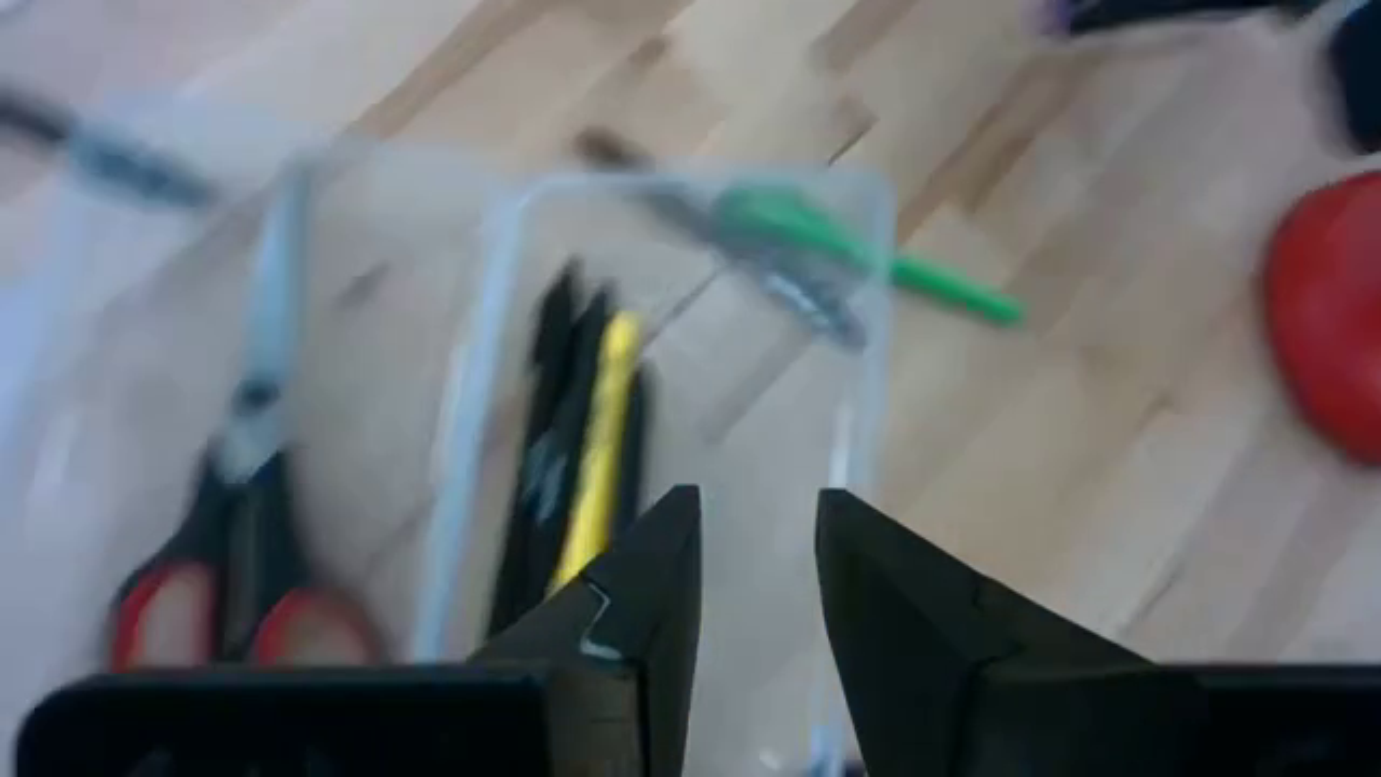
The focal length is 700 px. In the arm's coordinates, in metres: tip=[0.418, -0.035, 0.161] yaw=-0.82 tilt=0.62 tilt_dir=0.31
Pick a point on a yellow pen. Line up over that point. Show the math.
Yellow pen: pixel (598, 441)
Where the gripper would land: (604, 531)
Gap right in the picture ≈ -0.005 m
Gap up in the picture ≈ 0.031 m
Picture right, in the arm's axes = (cos(yaw), sin(yaw)) = (cos(-0.82), sin(-0.82)) = (0.682, -0.731)
Picture up, in the arm's axes = (-sin(yaw), cos(yaw)) = (0.731, 0.682)
Move = gap right × picture right + gap up × picture up = -0.005 × (0.682, -0.731) + 0.031 × (0.731, 0.682) = (0.019, 0.025) m
New position = tip + move = (0.418, -0.035) + (0.019, 0.025) = (0.437, -0.010) m
Length of the move = √(0.019² + 0.025²) = 0.031 m
Lined up before moving (within 0.02 m)? 0.031 ≥ 0.02, so no
